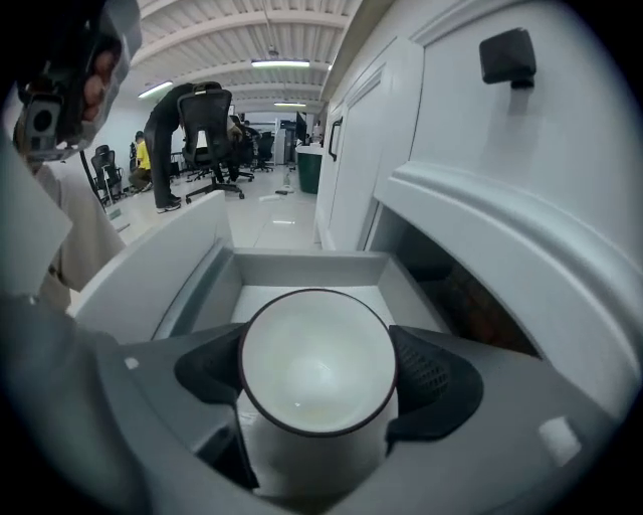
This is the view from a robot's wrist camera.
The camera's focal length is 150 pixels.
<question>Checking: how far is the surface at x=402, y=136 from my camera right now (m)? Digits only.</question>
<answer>0.121</answer>
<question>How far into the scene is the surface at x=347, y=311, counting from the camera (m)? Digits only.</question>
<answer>0.085</answer>
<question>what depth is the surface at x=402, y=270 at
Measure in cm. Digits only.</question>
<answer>19.1</answer>
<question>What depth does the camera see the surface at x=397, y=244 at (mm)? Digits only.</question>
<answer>231</answer>
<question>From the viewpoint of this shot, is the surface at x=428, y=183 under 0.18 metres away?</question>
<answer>Yep.</answer>
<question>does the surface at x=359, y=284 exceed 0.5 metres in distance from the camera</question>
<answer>Nope.</answer>
